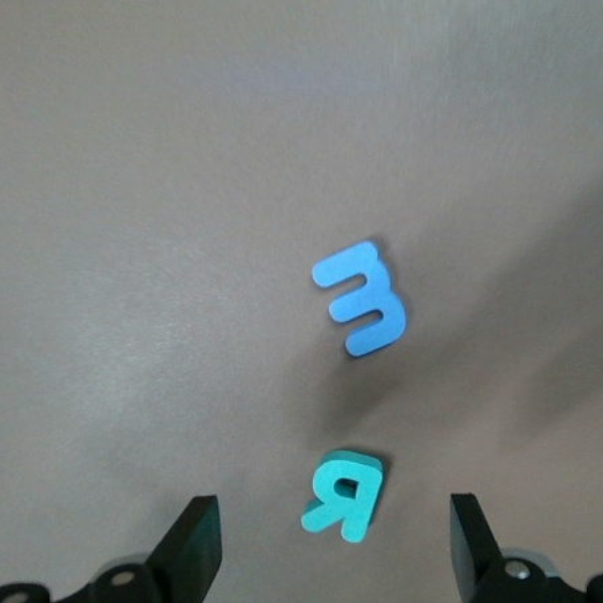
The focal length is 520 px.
**Question:** The teal letter at <346, 477> — depth? Use millimetres. Answer in JSON.
**Answer:** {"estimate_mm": 201}

